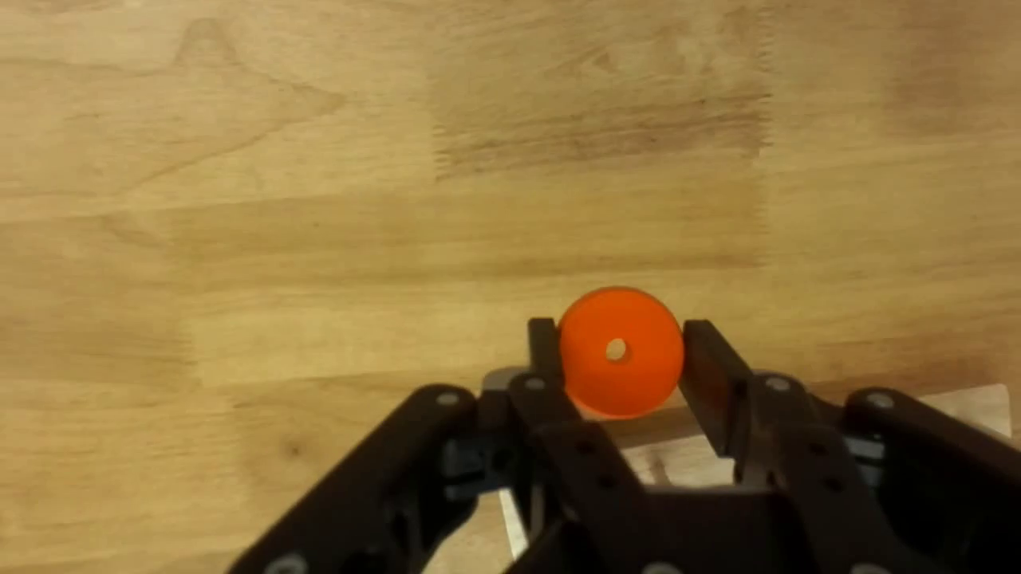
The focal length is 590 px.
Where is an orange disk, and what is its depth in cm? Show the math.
Location: (646, 379)
Endpoints: (621, 287), (621, 419)
Span in the image = 419 - 287 = 132 px
Real span ≈ 3.8 cm
Depth = focal length · real span / span in the image = 590 · 3.8 / 132 = 17.0 cm
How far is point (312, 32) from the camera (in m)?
0.227
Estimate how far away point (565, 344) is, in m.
0.168
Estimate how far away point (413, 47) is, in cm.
22.8
